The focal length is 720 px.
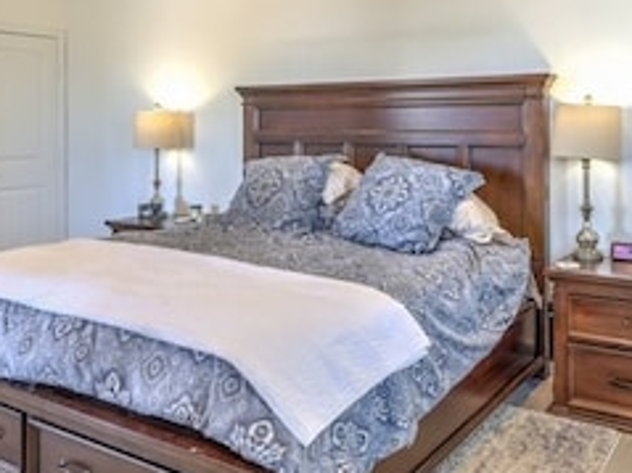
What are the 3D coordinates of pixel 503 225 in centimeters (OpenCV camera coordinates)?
(97, -7, 367)

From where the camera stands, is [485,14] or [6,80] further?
[6,80]

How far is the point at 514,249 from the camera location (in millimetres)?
3340

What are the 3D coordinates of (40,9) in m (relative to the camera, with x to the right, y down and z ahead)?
(-2.17, -1.82, 5.62)

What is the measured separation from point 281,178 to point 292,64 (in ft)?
3.48

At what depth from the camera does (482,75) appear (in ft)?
12.3

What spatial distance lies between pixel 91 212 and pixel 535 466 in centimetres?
416

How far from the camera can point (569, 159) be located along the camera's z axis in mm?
3508

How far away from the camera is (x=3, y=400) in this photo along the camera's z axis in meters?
2.62

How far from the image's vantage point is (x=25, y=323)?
2536 mm

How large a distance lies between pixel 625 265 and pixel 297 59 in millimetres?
2361

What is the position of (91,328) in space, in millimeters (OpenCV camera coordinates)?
(-692, 266, 2373)

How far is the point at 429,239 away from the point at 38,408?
5.47 feet

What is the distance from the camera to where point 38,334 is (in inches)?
98.0

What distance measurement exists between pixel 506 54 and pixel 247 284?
6.71ft

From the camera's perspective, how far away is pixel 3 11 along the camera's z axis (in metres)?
5.39

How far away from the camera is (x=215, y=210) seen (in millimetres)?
5028

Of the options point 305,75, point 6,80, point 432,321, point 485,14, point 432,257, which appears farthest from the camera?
point 6,80

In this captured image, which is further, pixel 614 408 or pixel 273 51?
pixel 273 51

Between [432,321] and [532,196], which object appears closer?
[432,321]

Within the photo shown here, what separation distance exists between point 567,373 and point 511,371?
31 cm

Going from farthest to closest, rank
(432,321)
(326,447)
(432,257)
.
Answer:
(432,257) > (432,321) > (326,447)

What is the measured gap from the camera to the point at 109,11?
549 centimetres
